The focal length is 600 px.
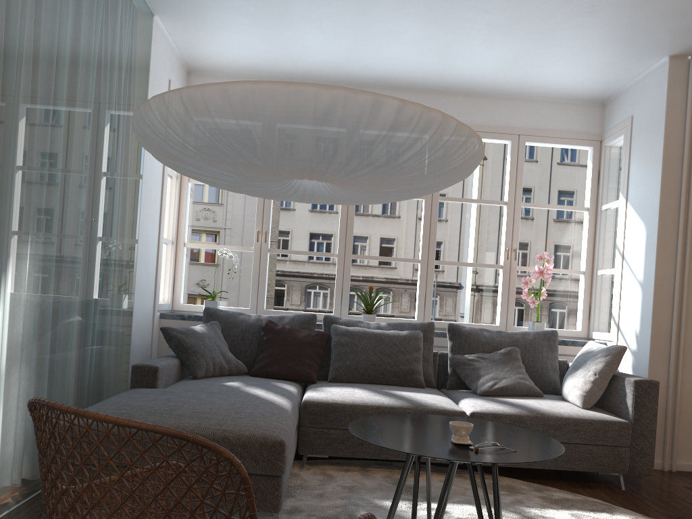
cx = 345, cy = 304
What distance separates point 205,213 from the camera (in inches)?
2443

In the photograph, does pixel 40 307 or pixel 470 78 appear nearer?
pixel 40 307

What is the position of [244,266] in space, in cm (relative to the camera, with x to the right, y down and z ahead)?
(-1039, -389, 6144)

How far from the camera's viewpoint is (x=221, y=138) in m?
2.06

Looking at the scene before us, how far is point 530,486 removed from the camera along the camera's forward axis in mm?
3381

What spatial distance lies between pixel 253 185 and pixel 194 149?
1.40 feet

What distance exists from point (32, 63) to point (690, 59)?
398 cm

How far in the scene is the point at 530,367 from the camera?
166 inches

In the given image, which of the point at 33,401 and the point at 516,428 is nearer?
the point at 33,401

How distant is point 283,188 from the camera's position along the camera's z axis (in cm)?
266

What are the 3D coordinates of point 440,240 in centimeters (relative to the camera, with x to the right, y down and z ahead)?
(912, -621, 5783)

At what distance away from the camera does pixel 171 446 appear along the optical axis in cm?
111

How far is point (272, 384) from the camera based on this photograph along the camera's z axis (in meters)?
3.74

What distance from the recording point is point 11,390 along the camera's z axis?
97.0 inches

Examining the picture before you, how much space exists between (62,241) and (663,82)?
12.9 feet

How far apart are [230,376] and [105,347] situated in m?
0.81

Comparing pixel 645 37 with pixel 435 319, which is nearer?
pixel 645 37

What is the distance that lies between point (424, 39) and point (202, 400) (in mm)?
2795

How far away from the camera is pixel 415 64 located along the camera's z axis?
445 centimetres

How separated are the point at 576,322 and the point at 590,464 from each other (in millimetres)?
50835

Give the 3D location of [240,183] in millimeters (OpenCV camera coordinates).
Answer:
(-448, -512, 2529)

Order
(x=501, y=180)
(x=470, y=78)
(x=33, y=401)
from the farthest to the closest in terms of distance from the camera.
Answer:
1. (x=501, y=180)
2. (x=470, y=78)
3. (x=33, y=401)

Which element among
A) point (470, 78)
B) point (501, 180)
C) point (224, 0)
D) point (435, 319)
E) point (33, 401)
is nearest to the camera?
point (33, 401)
